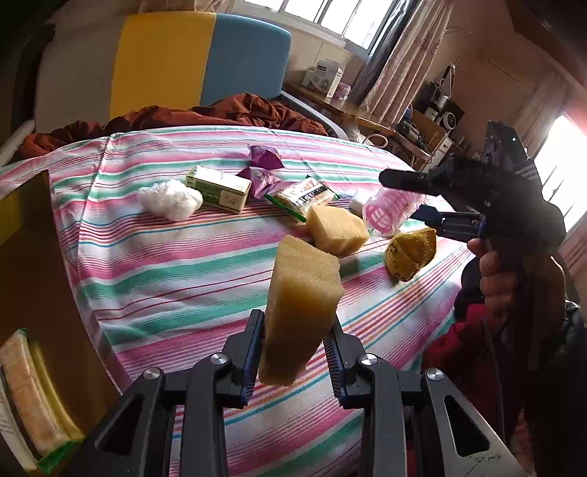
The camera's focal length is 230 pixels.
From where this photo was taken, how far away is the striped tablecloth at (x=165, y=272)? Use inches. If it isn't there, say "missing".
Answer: 6.7
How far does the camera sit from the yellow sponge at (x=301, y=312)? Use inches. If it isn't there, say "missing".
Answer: 3.4
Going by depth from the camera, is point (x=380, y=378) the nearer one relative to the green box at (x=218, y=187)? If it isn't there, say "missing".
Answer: Yep.
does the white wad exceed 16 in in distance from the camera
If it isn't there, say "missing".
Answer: Nope.
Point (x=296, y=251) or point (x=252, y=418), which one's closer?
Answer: point (x=296, y=251)
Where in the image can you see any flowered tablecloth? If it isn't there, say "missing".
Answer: missing
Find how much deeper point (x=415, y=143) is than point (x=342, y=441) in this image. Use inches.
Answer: 51.8
